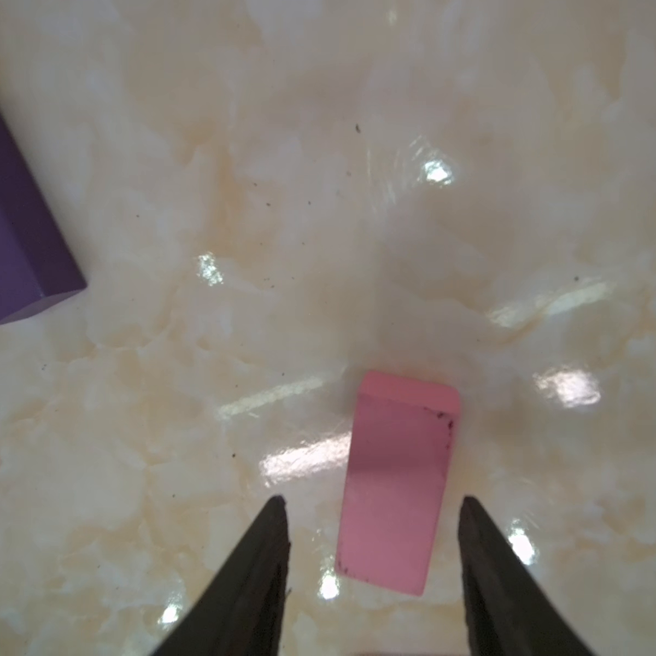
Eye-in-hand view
[INFO] the pink block offset from fingertips along pointing direction: 0.012 meters
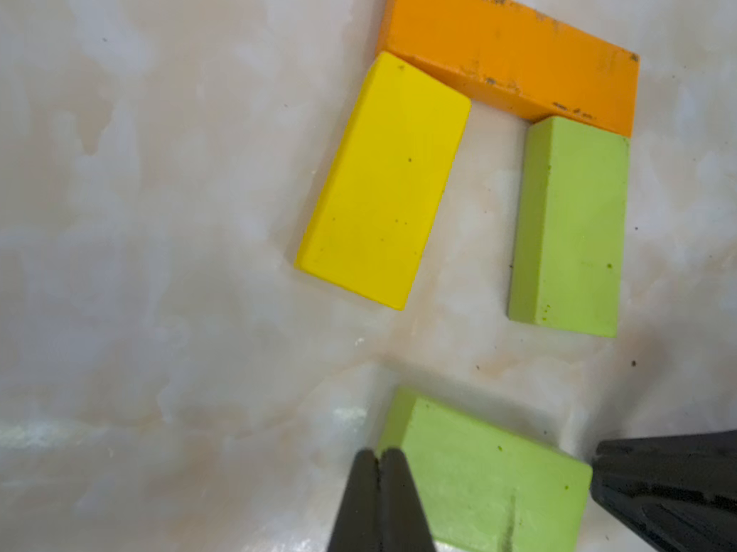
[INFO] the loose lime block located at column 488, row 486 offset from fingertips along pointing direction: 0.020 meters
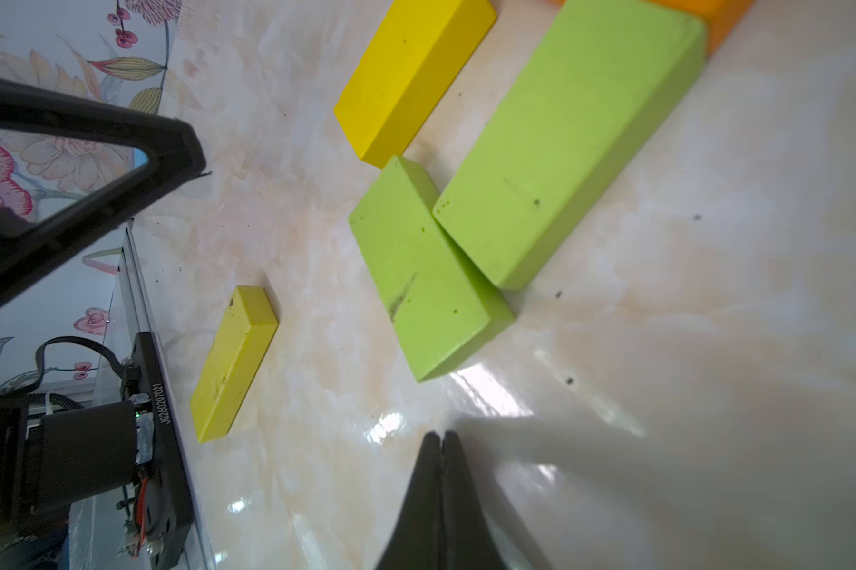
[INFO] the long yellow bar offset from fingertips along pointing direction: 0.066 meters
